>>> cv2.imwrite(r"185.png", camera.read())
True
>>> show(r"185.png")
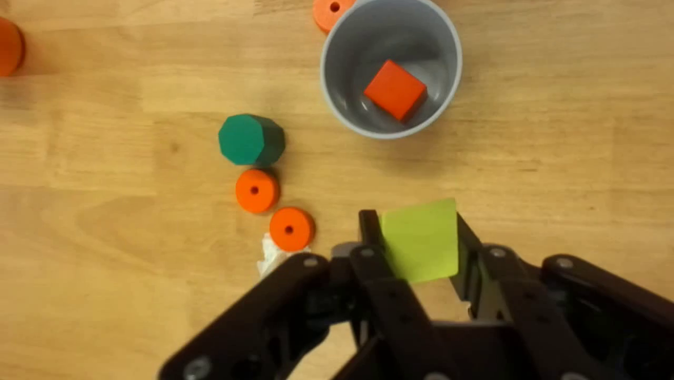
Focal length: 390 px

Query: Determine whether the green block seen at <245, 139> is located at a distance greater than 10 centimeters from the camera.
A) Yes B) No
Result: A
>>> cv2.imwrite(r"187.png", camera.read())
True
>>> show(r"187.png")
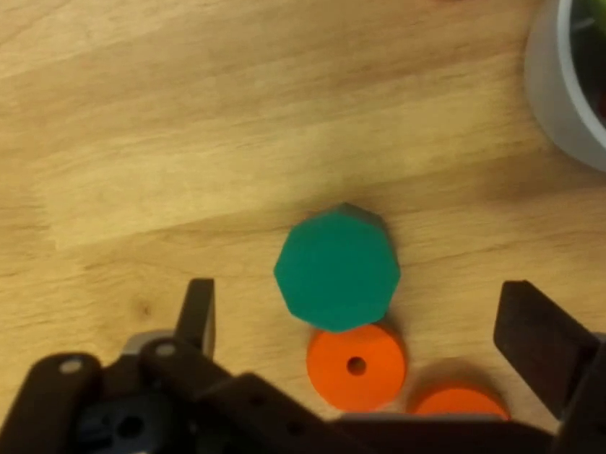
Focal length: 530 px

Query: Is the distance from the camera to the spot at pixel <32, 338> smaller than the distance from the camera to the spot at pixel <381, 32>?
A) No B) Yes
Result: A
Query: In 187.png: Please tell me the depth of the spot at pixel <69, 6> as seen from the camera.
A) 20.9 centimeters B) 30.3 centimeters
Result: A
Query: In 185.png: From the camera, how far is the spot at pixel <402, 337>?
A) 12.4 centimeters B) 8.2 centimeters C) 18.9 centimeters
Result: B
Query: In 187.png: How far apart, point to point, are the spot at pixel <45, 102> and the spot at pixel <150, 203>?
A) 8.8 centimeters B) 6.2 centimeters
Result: B
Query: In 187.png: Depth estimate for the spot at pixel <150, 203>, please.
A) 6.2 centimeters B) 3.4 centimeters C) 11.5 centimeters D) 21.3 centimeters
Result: D
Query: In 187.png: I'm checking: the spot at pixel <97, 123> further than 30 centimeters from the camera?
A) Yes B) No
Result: B
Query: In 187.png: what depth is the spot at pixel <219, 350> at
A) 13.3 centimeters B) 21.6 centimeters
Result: B
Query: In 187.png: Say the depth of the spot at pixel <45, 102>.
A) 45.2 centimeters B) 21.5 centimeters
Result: B
